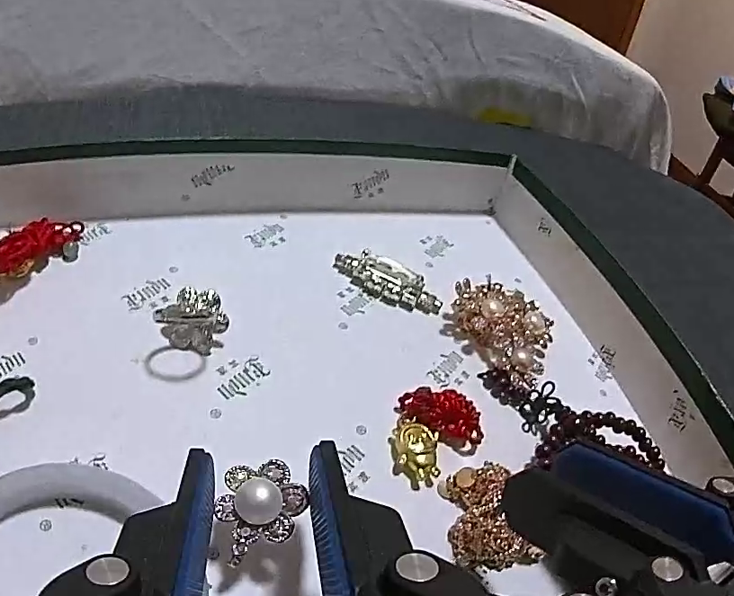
Query: How much distance separates the camera from the spot at 215,51? A rough figure will do. Don't use digits.
Result: thirty-nine centimetres
Query: Depth of the spot at 67,289 from the viewer? A rough figure will do. Don't use digits.
Result: eighteen centimetres
Query: What's the depth to the spot at 630,286? A rough figure will do. Don't use digits.
Result: twenty-two centimetres
